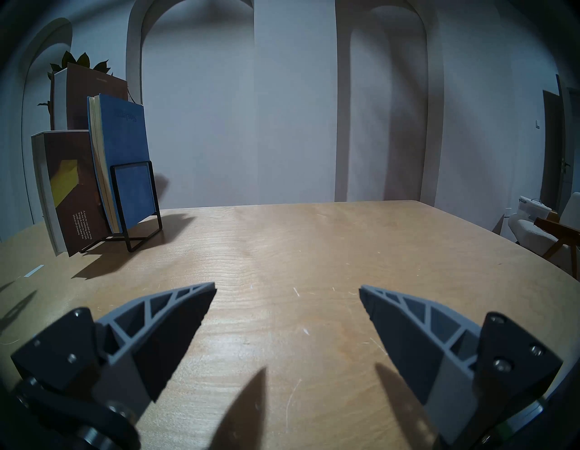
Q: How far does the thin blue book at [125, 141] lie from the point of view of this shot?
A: 34.7 centimeters
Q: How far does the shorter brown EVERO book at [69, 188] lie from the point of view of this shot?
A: 26.2 centimeters
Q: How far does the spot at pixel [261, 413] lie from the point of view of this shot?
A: 12.1 centimeters
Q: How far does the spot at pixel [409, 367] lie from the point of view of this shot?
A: 7.2 centimeters
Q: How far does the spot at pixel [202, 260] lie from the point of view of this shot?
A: 31.6 centimeters
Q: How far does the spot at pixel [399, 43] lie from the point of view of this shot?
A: 136.1 centimeters
